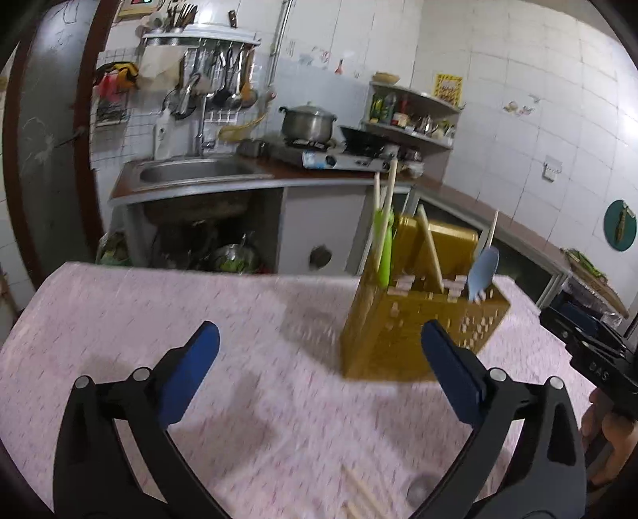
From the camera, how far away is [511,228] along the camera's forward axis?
106.3 centimetres

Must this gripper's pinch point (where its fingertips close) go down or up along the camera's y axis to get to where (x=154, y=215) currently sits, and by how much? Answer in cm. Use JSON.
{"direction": "up", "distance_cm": 16.9}

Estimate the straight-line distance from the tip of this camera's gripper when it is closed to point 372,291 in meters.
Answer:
0.094

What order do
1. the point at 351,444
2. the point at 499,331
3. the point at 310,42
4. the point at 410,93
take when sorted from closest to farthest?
the point at 351,444 → the point at 499,331 → the point at 310,42 → the point at 410,93

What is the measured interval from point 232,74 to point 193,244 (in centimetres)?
87.1

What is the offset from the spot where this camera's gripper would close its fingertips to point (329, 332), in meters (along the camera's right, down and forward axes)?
(0.015, 0.064, 0.172)

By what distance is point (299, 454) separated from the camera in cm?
16.3

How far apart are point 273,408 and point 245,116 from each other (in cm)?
133.2

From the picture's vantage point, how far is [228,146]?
115.8cm

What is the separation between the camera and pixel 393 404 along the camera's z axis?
0.221 meters

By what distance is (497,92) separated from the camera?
1.166 m

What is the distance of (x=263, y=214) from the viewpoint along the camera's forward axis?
3.363 ft

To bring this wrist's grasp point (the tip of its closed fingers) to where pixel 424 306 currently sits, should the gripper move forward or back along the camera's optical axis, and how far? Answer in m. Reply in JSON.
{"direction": "forward", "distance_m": 0.059}

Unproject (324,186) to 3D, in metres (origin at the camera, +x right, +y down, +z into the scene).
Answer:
(0.026, -0.302, 1.065)

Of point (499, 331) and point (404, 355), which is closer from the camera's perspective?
point (404, 355)

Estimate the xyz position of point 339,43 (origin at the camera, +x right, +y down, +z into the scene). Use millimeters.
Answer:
(139, -1391, 1178)

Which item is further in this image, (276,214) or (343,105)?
(343,105)

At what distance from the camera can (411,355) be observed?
22.1 cm

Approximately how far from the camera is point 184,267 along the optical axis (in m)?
1.121

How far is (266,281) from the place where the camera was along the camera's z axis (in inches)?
14.36

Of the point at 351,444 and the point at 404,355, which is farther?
the point at 404,355

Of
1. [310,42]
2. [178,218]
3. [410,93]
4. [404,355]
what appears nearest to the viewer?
[404,355]

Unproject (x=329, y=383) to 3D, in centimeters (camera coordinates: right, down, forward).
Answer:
(1.2, 13.8, 23.7)

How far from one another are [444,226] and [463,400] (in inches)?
8.44

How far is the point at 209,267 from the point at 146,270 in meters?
0.823

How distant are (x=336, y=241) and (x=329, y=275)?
228 millimetres

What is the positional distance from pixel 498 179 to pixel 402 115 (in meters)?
0.854
